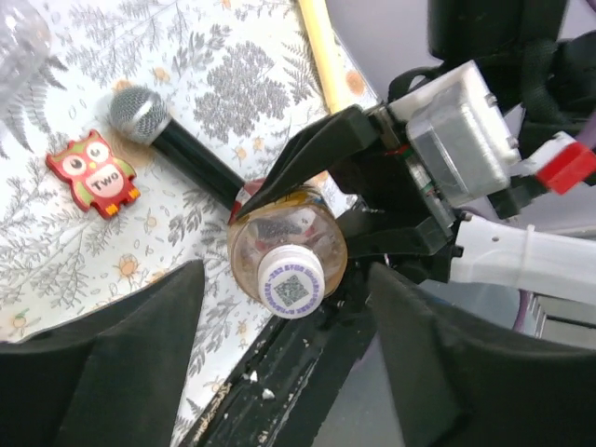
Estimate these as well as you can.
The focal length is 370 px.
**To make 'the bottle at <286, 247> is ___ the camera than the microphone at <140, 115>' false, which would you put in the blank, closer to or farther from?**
farther from

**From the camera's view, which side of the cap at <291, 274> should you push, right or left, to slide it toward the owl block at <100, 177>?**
right

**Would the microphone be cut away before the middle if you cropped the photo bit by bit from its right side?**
no

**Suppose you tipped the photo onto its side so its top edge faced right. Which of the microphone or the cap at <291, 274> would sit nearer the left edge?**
the cap

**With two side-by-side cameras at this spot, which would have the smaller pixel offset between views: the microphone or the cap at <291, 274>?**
the microphone

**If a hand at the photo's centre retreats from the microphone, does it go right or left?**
right

